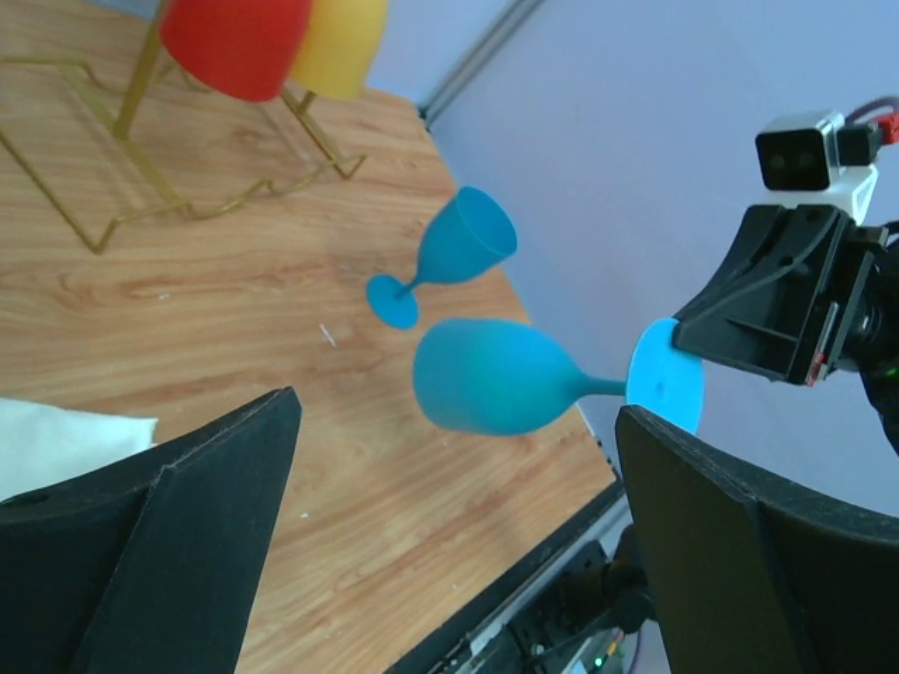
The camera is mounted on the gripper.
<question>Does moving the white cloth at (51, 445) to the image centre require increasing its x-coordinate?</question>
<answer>Yes.</answer>
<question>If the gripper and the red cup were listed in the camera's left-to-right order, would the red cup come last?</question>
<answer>No.</answer>
